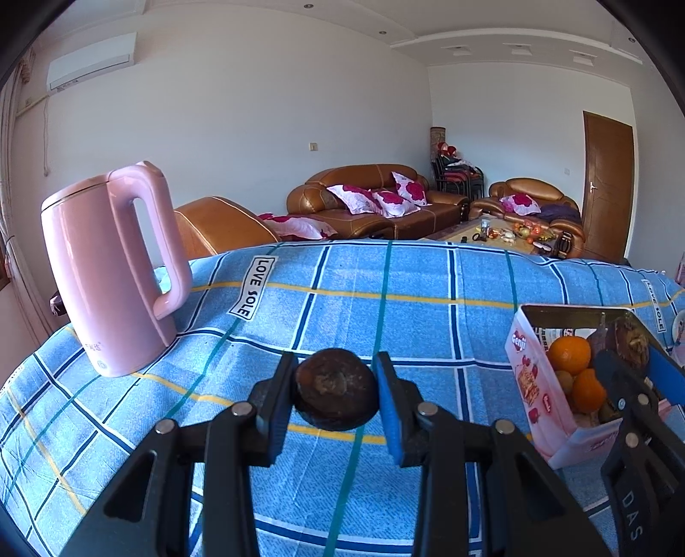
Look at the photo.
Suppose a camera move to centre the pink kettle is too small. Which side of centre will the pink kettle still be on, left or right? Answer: Left.
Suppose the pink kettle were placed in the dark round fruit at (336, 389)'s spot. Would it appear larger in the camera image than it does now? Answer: Yes.
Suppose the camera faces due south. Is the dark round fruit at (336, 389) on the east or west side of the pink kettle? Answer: West.
